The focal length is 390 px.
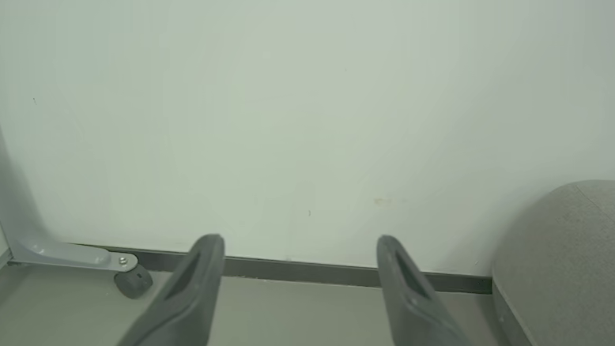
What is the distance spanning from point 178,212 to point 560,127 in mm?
690

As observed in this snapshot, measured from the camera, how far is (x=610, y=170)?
2.309 feet

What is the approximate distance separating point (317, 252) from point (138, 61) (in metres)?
0.467

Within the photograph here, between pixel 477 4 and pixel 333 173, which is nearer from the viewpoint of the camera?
pixel 477 4

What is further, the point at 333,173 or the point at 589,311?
the point at 333,173

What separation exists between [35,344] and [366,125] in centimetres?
65.5

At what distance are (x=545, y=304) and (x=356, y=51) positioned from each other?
1.617 feet

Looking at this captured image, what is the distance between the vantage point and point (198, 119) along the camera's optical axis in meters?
0.628

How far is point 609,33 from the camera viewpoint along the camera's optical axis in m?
0.592

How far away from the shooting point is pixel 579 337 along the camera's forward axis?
1.660 feet

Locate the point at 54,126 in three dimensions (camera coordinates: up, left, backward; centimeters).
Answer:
(7.7, 41.0, -61.7)

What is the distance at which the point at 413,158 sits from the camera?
0.680 meters

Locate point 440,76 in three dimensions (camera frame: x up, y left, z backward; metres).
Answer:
(0.147, -0.205, -0.613)

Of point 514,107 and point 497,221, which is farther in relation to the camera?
point 497,221

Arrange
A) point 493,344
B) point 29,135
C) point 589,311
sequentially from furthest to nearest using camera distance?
point 493,344 > point 29,135 > point 589,311

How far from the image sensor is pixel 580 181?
65.8 centimetres

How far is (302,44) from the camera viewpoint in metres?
0.583

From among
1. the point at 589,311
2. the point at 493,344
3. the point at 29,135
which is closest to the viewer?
the point at 589,311

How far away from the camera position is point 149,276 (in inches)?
28.01

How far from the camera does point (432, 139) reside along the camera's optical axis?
2.180 ft

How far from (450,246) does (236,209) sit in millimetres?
445

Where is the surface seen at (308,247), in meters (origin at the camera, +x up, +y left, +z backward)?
(-0.152, -0.005, -0.767)

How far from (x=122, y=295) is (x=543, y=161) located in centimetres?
81.6
